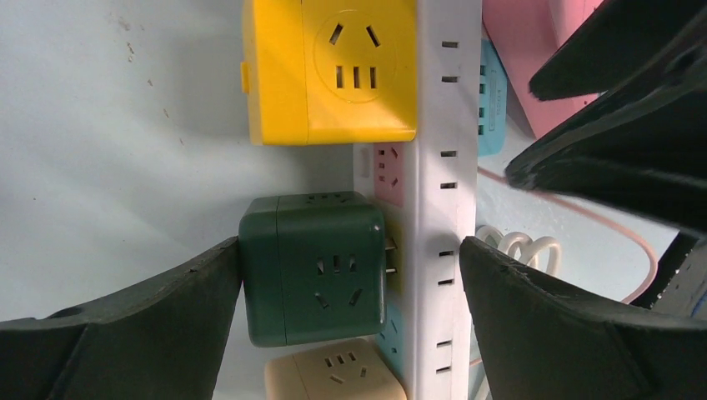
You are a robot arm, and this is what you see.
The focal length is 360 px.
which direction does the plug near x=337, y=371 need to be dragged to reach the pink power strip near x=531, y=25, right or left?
right
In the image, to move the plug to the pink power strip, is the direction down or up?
up
